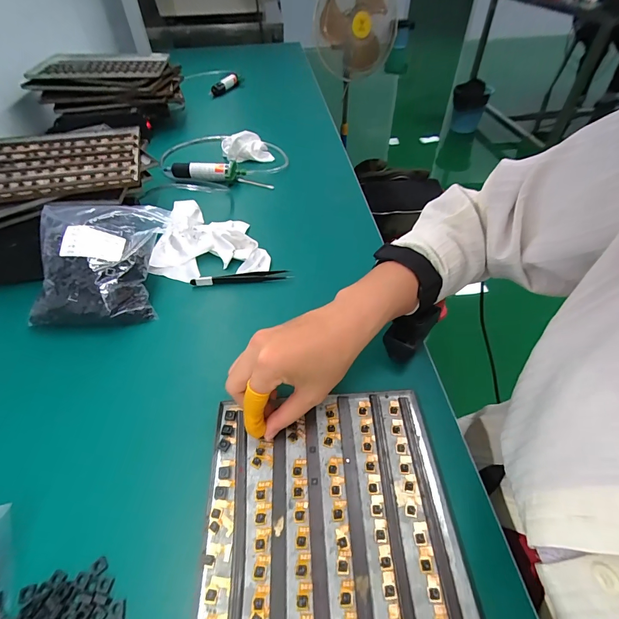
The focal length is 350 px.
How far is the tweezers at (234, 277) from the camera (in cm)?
43.4
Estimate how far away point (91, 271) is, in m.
0.37
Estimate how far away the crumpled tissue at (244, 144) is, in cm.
65.5
